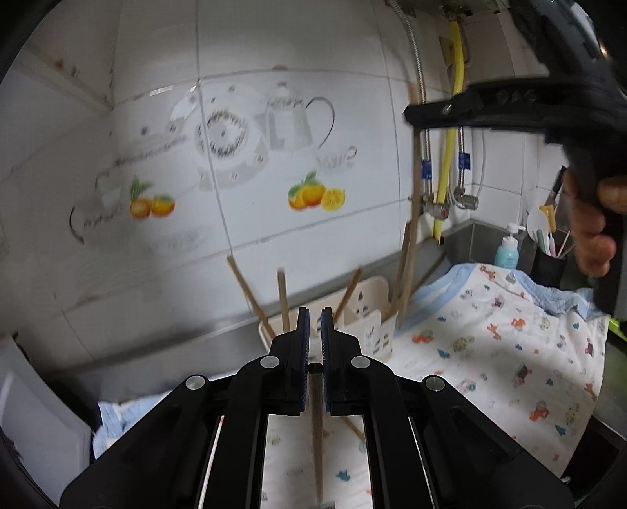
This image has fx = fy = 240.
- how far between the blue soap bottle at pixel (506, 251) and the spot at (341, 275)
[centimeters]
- Roughly 43.5 centimeters
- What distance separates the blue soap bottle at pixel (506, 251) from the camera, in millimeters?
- Roughly 468 millimeters
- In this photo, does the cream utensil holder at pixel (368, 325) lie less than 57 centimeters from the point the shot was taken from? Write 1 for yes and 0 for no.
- 1
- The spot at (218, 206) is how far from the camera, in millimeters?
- Roughly 305 millimeters
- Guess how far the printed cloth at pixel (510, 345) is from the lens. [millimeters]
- Roughly 326 millimeters
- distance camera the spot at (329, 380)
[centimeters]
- Roughly 7.4 centimeters
